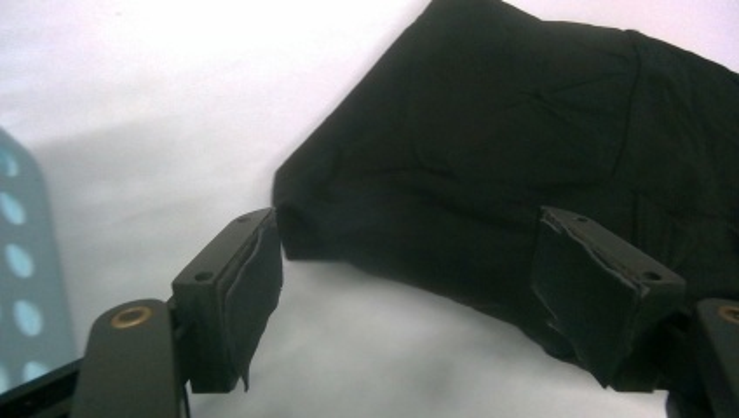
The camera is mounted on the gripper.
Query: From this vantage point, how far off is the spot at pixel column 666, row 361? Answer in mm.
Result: 66 mm
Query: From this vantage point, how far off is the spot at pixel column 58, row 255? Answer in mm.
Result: 117 mm
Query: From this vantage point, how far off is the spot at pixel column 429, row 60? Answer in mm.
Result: 179 mm
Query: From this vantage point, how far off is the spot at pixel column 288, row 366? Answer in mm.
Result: 120 mm
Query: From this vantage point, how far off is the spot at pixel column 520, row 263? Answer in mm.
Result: 137 mm
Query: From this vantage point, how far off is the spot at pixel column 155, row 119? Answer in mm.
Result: 143 mm
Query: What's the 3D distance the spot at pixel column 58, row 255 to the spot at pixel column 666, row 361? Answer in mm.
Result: 158 mm
